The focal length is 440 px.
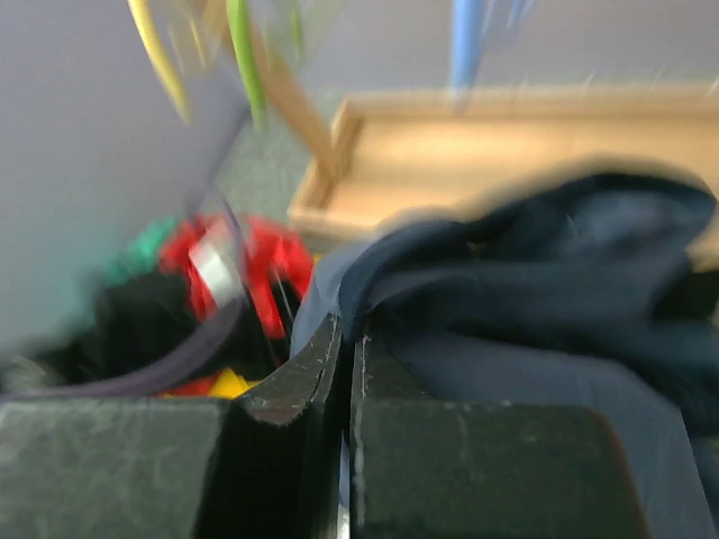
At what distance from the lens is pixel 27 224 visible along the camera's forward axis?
63.3cm

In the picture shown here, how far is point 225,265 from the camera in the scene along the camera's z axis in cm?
40.3

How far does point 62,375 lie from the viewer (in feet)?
1.035

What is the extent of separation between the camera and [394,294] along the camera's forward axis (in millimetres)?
133

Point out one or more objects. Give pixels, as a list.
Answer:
- navy cloth (539, 326)

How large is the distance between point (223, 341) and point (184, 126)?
2.003ft

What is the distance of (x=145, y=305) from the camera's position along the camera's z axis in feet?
1.007

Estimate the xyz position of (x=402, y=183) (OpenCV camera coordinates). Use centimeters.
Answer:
(5.1, -12.3, 65.2)

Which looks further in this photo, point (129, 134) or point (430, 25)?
point (129, 134)

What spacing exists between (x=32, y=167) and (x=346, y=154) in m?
0.461

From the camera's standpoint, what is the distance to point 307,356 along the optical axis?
3.98 inches

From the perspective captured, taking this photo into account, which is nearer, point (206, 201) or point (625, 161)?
point (625, 161)

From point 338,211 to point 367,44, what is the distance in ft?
0.919

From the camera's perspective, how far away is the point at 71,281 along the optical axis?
69.2 centimetres

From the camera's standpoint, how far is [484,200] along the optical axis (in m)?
0.582

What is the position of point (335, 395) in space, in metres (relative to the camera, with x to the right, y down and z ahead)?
(-0.006, 0.024, 0.082)

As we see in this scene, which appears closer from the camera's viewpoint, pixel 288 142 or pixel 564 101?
pixel 564 101

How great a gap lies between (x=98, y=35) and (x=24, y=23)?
0.327 feet
